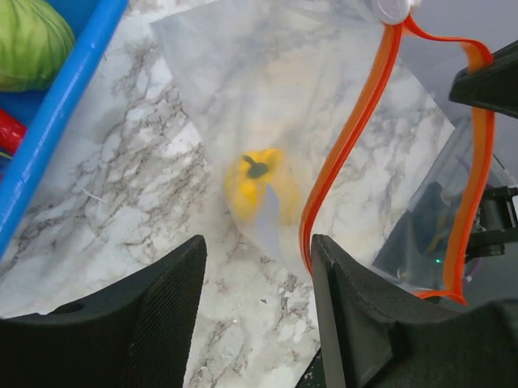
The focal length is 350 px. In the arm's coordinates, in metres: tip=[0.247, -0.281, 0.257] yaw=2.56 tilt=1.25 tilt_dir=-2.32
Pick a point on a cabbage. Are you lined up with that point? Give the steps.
Cabbage: at (3, 40)
Going straight down, the gripper lands at: (157, 287)
Offset right in the picture: about -0.147 m
Offset up in the picture: about 0.169 m
Picture right, in the arm's axes = (cos(yaw), sin(yaw)) = (cos(2.56), sin(2.56)) = (-0.836, 0.549)
Picture up, in the arm's axes = (-sin(yaw), cos(yaw)) = (-0.549, -0.836)
Move = offset right * picture right + offset up * picture up = -0.147 * (-0.836, 0.549) + 0.169 * (-0.549, -0.836) = (0.030, -0.222) m
New position = tip + move = (0.247, -0.281) + (0.030, -0.222) = (0.277, -0.503) m
Distance to move = sqrt(0.030^2 + (-0.222)^2) = 0.224 m
Lined up (within 0.02 m)? 0.224 >= 0.02, so no
